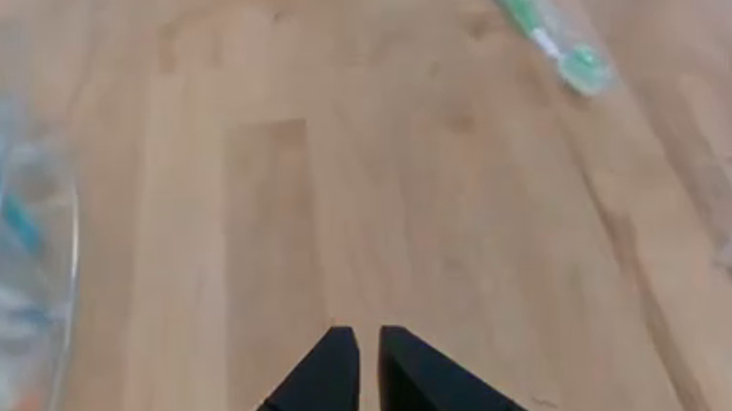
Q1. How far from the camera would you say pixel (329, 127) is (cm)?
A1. Somewhere near 35.2 centimetres.

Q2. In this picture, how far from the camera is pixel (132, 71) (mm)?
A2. I'd say 379 millimetres.

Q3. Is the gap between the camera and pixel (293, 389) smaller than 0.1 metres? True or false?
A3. True

